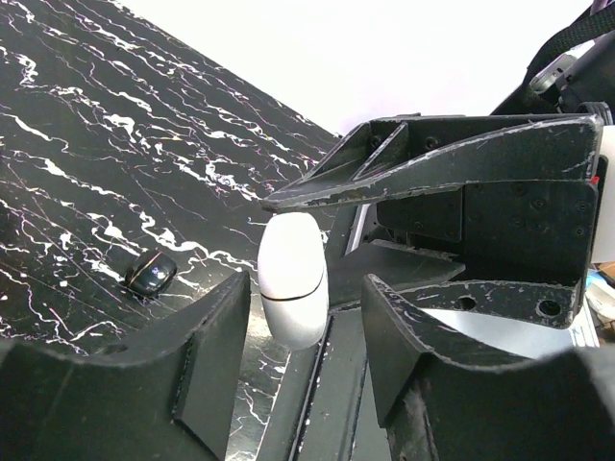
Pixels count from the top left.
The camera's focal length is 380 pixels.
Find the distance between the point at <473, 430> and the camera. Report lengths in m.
0.055 meters
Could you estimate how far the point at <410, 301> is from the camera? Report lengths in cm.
16.4 centimeters
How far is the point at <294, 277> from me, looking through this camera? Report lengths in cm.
12.1 centimeters
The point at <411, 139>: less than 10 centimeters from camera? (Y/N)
N
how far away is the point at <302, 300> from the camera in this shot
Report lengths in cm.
12.3 centimeters
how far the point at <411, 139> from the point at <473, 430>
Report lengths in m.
0.145 meters
